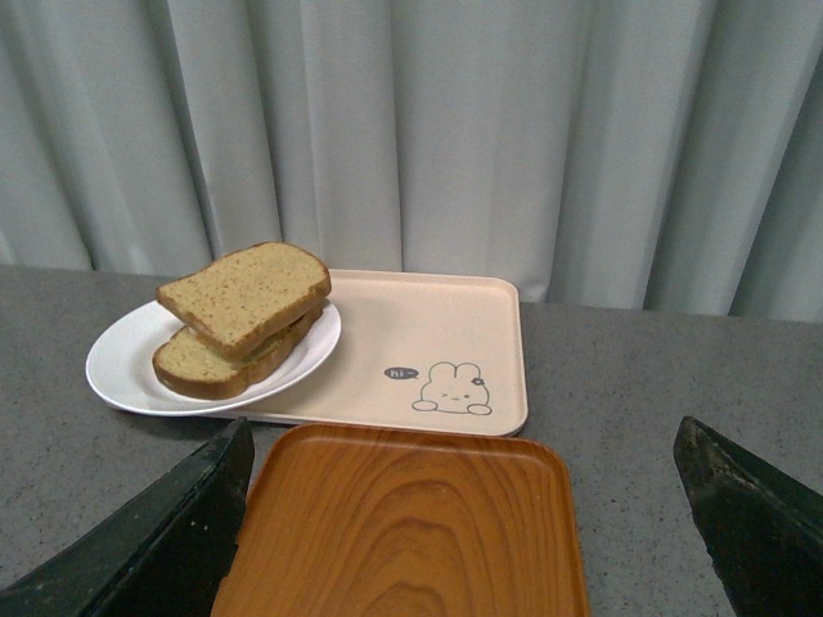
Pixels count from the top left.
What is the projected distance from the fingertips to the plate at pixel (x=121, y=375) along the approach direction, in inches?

Along where the gripper points, the separation between its tips and the plate at pixel (x=121, y=375) is 11.1 inches.

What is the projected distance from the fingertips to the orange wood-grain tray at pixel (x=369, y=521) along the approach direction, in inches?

Along where the gripper points, the separation between its tips and the orange wood-grain tray at pixel (x=369, y=521) is 6.3 inches.

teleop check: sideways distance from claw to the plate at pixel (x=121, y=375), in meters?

Measured left/right from the fingertips, the plate at pixel (x=121, y=375) sits 0.264 meters to the left.

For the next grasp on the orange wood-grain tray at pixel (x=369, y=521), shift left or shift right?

Compared with the jaws, the orange wood-grain tray at pixel (x=369, y=521) is off to the left.

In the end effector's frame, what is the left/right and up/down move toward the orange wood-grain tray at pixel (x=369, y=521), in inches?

The in-plane displacement from the gripper axis to the orange wood-grain tray at pixel (x=369, y=521) amounts to 1.5 inches to the left and 9.1 inches down.

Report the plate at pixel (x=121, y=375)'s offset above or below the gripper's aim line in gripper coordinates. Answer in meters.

The gripper's vertical error to the plate at pixel (x=121, y=375), expressed in its own frame, is 0.200 meters down.

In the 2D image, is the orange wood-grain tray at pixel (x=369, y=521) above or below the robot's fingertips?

The orange wood-grain tray at pixel (x=369, y=521) appears below the robot's fingertips in the 2D image.

